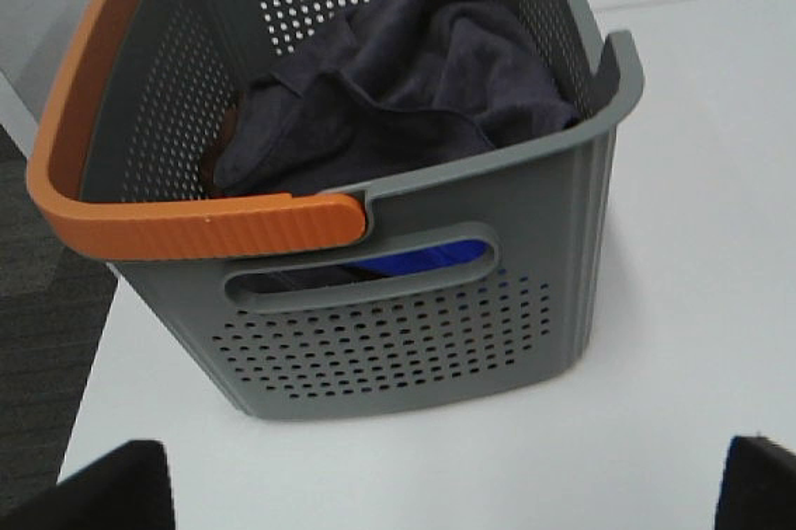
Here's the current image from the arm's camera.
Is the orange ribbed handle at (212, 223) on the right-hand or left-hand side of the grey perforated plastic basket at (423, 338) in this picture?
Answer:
Left
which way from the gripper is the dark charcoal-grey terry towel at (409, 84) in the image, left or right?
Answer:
Left
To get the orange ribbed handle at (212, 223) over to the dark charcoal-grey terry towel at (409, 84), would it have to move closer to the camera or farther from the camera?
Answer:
Farther
